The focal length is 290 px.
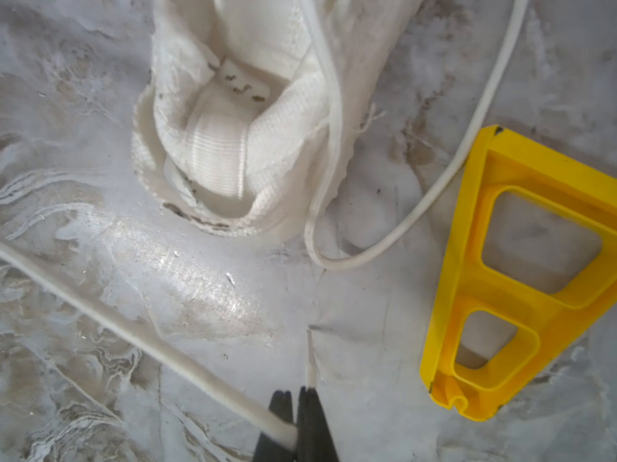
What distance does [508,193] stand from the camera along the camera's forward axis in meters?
0.150

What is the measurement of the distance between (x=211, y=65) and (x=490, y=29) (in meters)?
0.128

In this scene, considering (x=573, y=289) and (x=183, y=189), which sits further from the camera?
(x=573, y=289)

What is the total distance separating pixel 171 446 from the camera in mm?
185

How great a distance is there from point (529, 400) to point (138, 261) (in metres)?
0.233

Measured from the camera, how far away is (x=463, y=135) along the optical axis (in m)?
0.147

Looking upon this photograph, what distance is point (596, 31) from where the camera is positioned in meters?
0.137

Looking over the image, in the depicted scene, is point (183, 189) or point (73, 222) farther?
point (73, 222)

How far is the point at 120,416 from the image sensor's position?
183 millimetres

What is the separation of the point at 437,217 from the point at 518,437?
0.431 ft

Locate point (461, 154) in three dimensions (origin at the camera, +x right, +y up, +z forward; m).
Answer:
(0.074, 0.034, 0.146)

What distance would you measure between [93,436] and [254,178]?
21.5cm

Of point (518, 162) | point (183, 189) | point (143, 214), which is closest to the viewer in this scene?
point (183, 189)

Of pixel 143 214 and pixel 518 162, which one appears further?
pixel 143 214

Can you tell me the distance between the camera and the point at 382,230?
0.512 ft

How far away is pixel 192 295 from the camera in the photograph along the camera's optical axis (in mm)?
167

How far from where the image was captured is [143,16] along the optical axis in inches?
5.67

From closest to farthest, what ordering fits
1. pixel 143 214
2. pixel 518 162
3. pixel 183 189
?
pixel 183 189 → pixel 518 162 → pixel 143 214

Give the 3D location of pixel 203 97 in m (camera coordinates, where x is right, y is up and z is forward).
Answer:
(-0.033, 0.038, 0.090)

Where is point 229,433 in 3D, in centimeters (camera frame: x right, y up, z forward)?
(-5.0, -12.0, 18.1)

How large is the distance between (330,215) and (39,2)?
17.9 centimetres

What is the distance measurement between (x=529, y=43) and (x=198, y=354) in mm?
226

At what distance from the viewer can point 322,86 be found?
8.3cm
